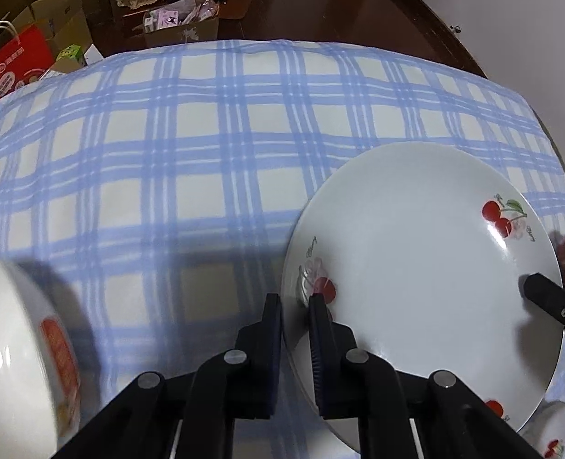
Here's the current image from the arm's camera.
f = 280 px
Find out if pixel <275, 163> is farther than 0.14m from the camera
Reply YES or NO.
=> YES
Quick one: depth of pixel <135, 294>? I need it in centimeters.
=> Depth: 13.7cm.
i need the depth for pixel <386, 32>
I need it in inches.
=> It's about 40.3in away.
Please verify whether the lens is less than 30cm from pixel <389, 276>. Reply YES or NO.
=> YES
